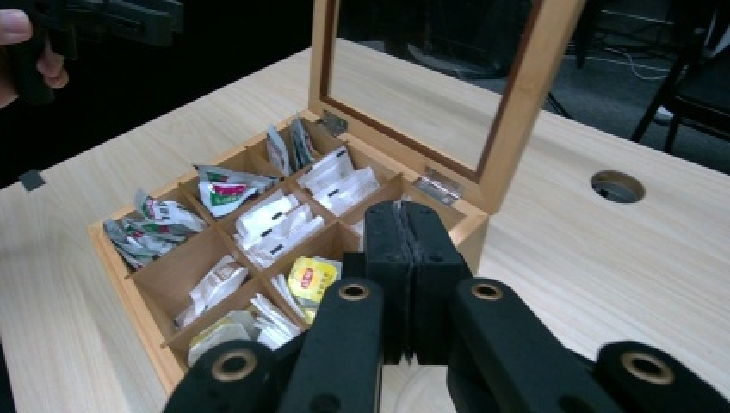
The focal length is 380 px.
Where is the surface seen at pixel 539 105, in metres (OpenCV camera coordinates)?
(0.111, -0.063, 0.235)

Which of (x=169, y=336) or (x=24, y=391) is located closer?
(x=169, y=336)

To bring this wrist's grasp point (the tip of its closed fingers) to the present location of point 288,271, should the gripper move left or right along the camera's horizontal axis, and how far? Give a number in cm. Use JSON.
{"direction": "left", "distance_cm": 6.3}

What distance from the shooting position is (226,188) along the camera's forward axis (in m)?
0.330

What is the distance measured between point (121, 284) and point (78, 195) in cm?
27.2

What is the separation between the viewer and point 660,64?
1.704 meters

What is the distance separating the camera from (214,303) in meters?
0.262

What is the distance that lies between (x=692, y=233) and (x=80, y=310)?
22.08 inches

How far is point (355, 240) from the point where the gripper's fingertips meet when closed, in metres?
0.165

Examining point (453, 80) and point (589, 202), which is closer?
point (453, 80)

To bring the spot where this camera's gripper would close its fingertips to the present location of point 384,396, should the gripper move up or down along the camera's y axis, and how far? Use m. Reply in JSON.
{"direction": "down", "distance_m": 0.129}

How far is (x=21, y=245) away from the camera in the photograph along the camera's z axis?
40.3 cm

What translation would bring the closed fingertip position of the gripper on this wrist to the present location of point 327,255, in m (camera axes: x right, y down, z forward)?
(-0.037, 0.032, 0.180)

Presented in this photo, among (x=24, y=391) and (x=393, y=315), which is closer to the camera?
(x=393, y=315)

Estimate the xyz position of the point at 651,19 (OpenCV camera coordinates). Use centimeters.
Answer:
(141.5, -91.8, 182.9)

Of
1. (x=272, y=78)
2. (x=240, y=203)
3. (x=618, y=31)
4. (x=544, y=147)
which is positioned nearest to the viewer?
(x=240, y=203)

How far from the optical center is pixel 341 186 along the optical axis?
0.320 metres

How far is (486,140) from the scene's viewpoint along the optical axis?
262 millimetres

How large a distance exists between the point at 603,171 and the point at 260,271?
1.204 ft

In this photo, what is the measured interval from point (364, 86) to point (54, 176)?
0.435m

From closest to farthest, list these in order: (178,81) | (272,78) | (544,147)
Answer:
(544,147) < (272,78) < (178,81)

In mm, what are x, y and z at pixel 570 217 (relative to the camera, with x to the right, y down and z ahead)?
(200, 11, 361)

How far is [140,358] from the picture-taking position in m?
0.301

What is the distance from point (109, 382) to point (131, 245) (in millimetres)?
112

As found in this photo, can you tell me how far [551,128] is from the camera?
0.460 metres

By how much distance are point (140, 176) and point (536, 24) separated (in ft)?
1.515

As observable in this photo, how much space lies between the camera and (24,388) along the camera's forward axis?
0.293 meters
